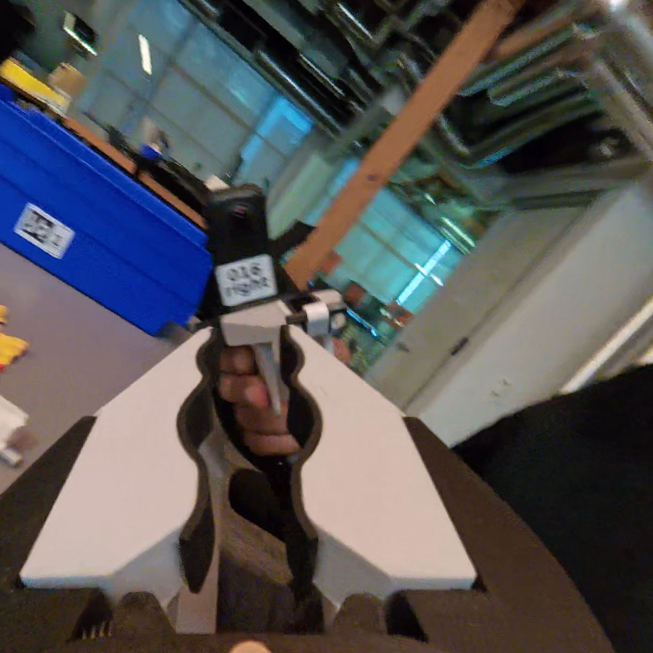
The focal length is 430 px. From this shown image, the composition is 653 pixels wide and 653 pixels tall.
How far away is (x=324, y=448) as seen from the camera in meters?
0.09

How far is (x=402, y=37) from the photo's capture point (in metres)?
4.19

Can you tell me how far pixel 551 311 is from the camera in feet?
10.13

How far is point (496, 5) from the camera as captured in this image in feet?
9.31

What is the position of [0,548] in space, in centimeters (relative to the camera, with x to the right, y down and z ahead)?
(-5.1, 3.5, 5.6)

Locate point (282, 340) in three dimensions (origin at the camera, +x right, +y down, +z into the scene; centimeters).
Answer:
(-1.6, 0.6, 14.1)

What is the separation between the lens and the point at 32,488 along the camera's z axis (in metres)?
0.07

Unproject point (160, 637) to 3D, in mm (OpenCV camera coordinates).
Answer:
(-21, 39, 47)

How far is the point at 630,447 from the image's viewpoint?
0.893ft

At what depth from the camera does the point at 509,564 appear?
67 mm

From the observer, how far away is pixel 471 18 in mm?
2839

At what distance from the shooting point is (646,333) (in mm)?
2863
